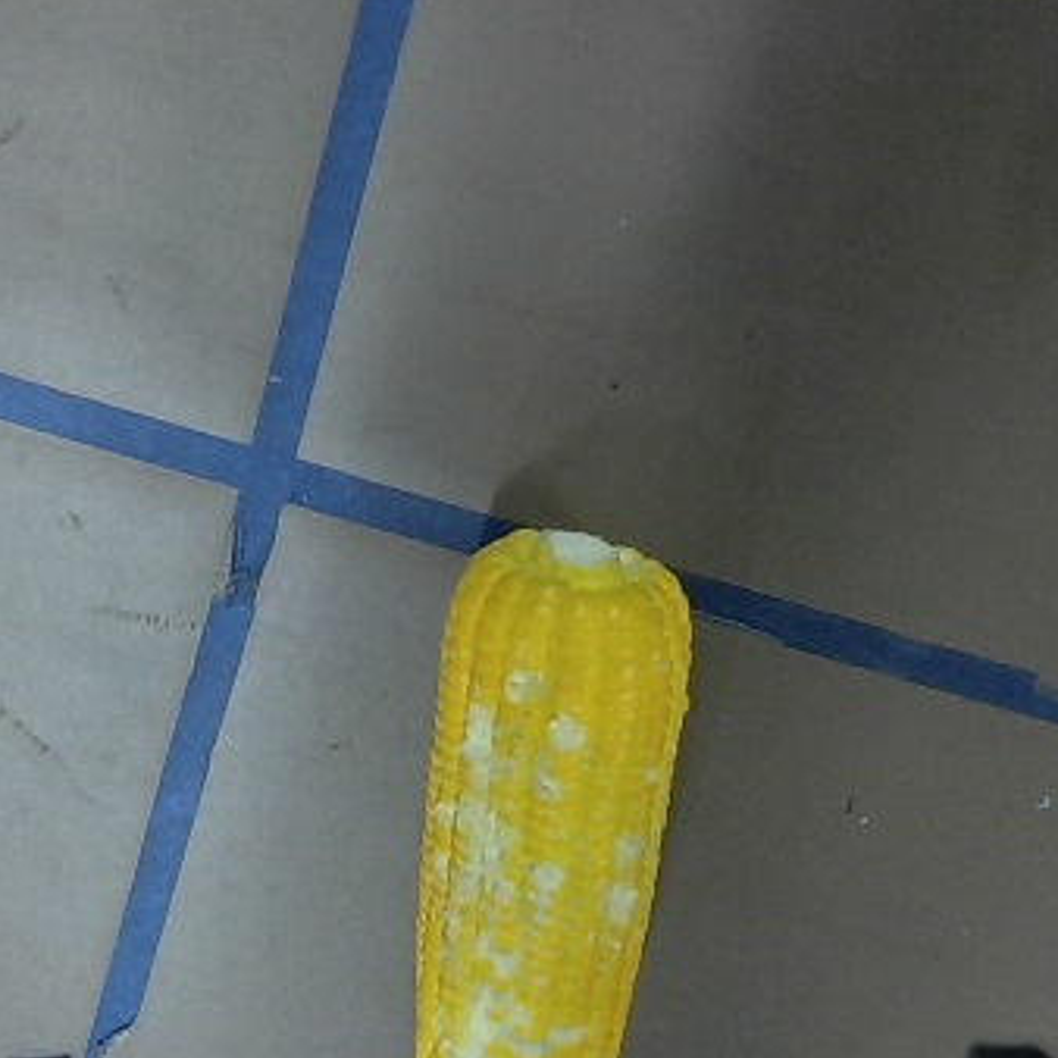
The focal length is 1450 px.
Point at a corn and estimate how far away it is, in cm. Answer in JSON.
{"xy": [564, 636], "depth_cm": 25.6}
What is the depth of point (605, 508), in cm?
29.3
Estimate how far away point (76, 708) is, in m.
0.31
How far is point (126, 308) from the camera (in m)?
0.28
